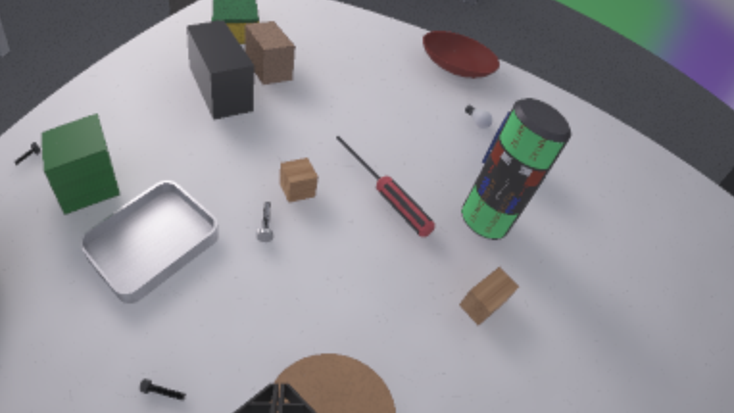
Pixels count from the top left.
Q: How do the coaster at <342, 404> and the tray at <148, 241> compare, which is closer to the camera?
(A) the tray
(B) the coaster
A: (B) the coaster
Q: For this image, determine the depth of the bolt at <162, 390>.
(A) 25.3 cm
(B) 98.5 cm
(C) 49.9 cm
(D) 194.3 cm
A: (A) 25.3 cm
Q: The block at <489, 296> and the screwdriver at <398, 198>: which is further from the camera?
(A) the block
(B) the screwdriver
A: (B) the screwdriver
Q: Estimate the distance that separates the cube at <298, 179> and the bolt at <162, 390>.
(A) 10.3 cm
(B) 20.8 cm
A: (B) 20.8 cm
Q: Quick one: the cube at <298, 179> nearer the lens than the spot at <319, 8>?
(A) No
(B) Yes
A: (B) Yes
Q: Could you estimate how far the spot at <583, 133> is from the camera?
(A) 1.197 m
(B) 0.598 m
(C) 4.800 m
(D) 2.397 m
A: (B) 0.598 m
